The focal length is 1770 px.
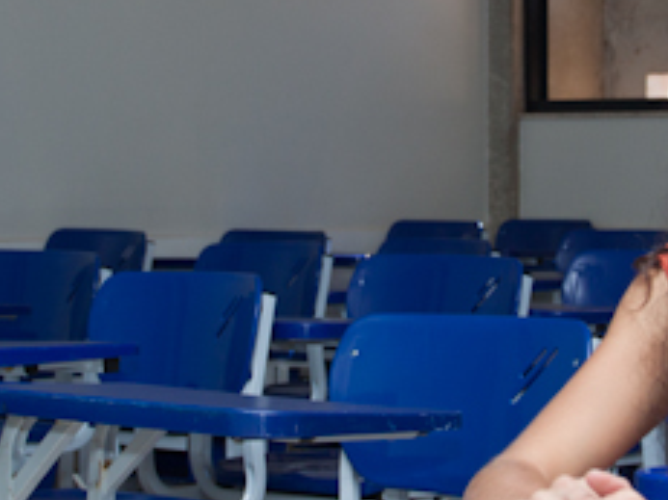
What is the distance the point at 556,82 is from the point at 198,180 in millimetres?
2694

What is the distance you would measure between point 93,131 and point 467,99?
275 cm

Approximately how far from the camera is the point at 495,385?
8.17ft

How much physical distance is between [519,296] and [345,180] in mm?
3994

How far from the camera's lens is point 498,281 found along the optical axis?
4.25 meters

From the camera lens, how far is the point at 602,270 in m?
4.45

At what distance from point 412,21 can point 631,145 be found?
132 centimetres

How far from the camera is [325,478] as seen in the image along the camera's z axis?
332 cm

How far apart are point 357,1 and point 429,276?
403cm

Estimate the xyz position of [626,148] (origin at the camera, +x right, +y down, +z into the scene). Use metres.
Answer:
(1.48, -0.51, 8.93)

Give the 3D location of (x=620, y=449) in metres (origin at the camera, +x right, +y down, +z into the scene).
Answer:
(0.23, 0.16, 1.45)

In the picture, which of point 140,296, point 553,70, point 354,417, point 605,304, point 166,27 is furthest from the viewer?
point 553,70

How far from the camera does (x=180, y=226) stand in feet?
23.7

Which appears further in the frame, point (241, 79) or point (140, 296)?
point (241, 79)

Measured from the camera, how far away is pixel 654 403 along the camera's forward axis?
145cm

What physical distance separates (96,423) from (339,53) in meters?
5.92

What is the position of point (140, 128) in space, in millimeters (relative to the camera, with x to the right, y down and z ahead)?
(-769, -483, 7044)

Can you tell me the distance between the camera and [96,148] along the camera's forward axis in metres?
6.87

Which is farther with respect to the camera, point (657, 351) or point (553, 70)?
point (553, 70)

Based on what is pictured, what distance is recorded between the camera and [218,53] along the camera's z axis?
24.3 feet

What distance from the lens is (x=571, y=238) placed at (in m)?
5.99

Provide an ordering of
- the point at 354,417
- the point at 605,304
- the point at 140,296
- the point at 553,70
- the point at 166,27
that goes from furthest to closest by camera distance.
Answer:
1. the point at 553,70
2. the point at 166,27
3. the point at 605,304
4. the point at 140,296
5. the point at 354,417

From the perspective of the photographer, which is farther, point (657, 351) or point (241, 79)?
point (241, 79)
